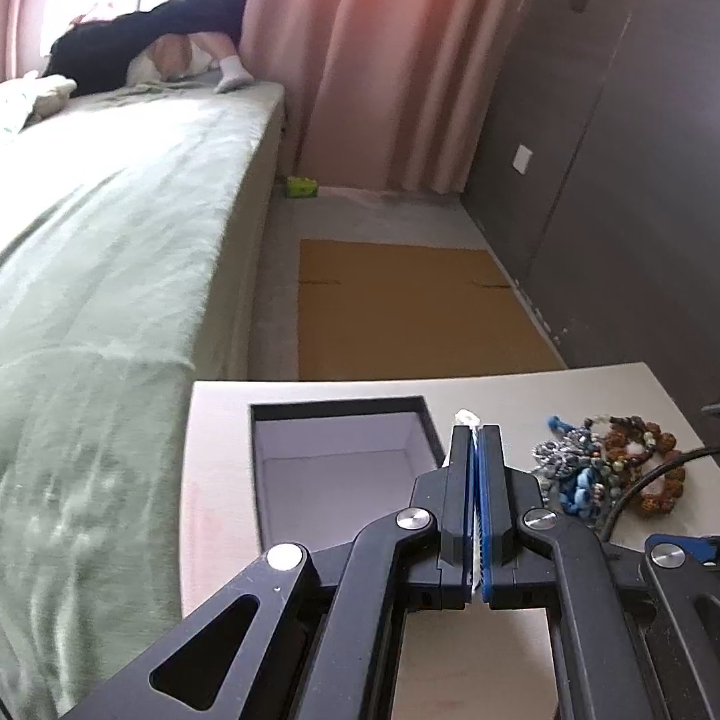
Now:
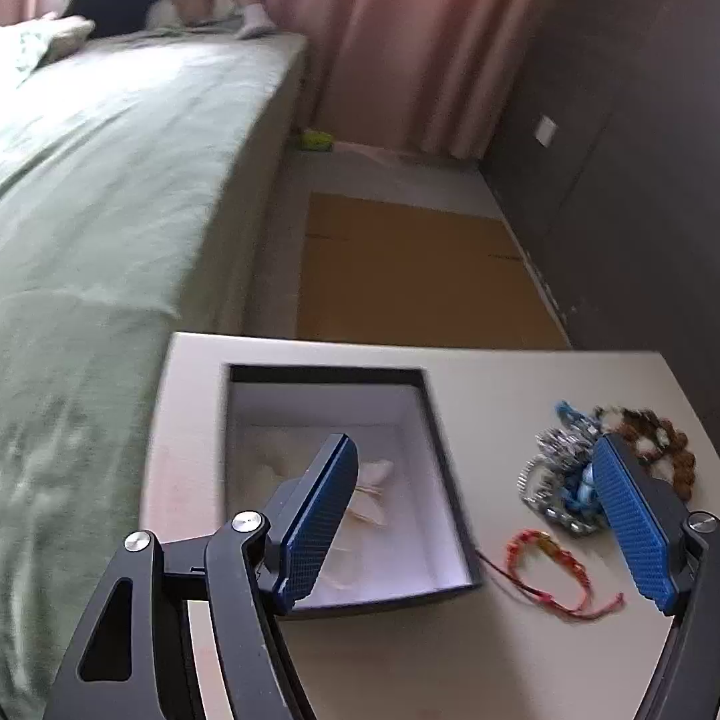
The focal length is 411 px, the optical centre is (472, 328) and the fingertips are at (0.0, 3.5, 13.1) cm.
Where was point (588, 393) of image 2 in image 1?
[577, 406]
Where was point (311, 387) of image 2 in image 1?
[325, 420]
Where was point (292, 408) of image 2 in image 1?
[308, 441]
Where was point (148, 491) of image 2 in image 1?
[183, 524]
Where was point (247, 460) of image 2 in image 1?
[272, 489]
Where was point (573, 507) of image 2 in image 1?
[570, 510]
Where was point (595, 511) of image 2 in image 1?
[591, 512]
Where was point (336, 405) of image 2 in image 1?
[348, 436]
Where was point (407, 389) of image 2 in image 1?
[410, 416]
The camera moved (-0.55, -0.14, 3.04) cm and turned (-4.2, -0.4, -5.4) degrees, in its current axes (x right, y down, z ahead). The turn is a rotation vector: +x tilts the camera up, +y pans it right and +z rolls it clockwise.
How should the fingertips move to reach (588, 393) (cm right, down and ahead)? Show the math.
Match in image 1: (577, 406)
Lens distortion: small
Corrected for the turn = (577, 406) rotated by (4.2, 0.4, 5.4) degrees = (572, 385)
Disparity in x = 572 - 588 = -16 px
Pixels from centre = 572 - 472 = 100 px
Depth = (focal length * move right - pixels from centre * move ahead) / disparity = (411 * (-0.55) - 100 * 3.04) / (-16) = (-226.05 - 304) / (-16) = -530.05 / (-16) = 33.1 cm
Right of the camera ~ 9.8 cm
Down from the camera ~ 5.4 cm
From the fingertips = (right, down, depth) - fingertips = (9.8, 5.4, 33.1) - (0.0, 3.5, 13.1) = (9.8, 1.9, 20.0) cm
Between the fingers? no
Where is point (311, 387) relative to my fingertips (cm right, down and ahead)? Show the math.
Match in image 1: (325, 420)
Lens distortion: too large to triangulate
Estimated depth ~ 19.5 cm
Right of the camera ~ -8.1 cm
Down from the camera ~ 2.9 cm
From the fingertips = (right, down, depth) - fingertips = (-8.1, 2.9, 19.5) - (0.0, 3.5, 13.1) = (-8.1, -0.6, 6.4) cm
Between the fingers? no
